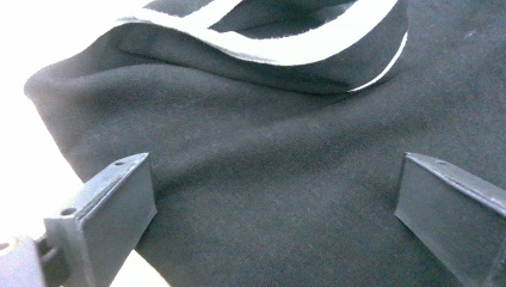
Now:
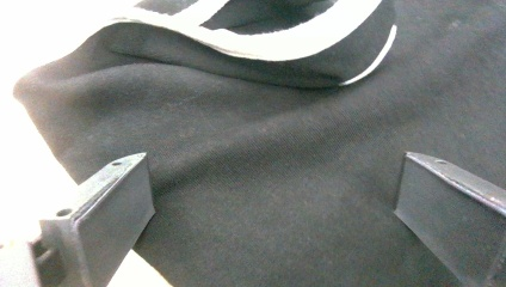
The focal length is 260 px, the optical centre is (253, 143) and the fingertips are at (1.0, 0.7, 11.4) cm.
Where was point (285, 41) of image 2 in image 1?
[294, 46]
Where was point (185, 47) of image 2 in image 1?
[194, 49]
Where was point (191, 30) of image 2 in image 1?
[200, 32]
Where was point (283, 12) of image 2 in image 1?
[293, 16]
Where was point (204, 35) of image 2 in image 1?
[213, 37]
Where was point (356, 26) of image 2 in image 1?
[366, 33]
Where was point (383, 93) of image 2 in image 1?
[392, 102]
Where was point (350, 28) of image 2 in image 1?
[359, 34]
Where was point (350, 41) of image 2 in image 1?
[359, 47]
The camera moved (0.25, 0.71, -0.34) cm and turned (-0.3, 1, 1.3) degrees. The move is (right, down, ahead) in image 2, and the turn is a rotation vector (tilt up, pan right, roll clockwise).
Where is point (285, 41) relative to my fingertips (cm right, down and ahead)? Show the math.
Match in image 1: (294, 46)
Lens distortion: small
Corrected for the turn = (294, 46) rotated by (0.3, -1, -1.3) degrees = (287, 44)
Shift in y = 44 - 41 = 3 px, too small to triangulate
Depth by eye: about 13.1 cm
Right of the camera = (x - centre x) * depth / focal length = (285 - 253) * 13.1 / 260 = 1.6 cm
Down from the camera = (y - centre y) * depth / focal length = (41 - 143) * 13.1 / 260 = -5.1 cm
Offset = (right, down, depth) - fingertips = (1.6, -5.1, 13.1) - (1.0, 0.7, 11.4) = (0.6, -5.8, 1.7) cm
Between the fingers? no
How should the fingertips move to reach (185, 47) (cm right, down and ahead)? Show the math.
Match in image 1: (194, 49)
Lens distortion: small
Corrected for the turn = (194, 49) rotated by (0.3, -1, -1.3) degrees = (187, 48)
Shift in x = 187 - 185 = 2 px, too small to triangulate
Depth by eye: about 13.1 cm
Right of the camera = (x - centre x) * depth / focal length = (185 - 253) * 13.1 / 260 = -3.4 cm
Down from the camera = (y - centre y) * depth / focal length = (47 - 143) * 13.1 / 260 = -4.8 cm
Offset = (right, down, depth) - fingertips = (-3.4, -4.8, 13.1) - (1.0, 0.7, 11.4) = (-4.4, -5.5, 1.7) cm
Between the fingers? no
